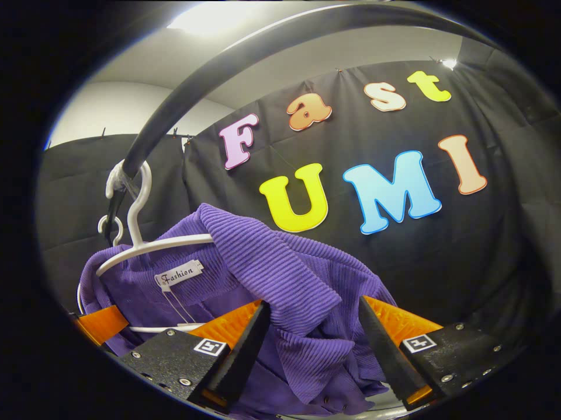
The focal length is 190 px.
The camera's distance to the surface at <440, 153> comes out to 533 millimetres.
The distance between the lens and the surface at <260, 147> is 901 millimetres.
The z-distance from the camera to the surface at <275, 285> is 124 millimetres.
The surface at <438, 177> has a depth from the camera of 550 millimetres.
Of the surface at <455, 165> and the surface at <267, 153>, the one in front from the camera's view is the surface at <455, 165>.
The surface at <457, 307> lies at roughly 489 millimetres from the camera.
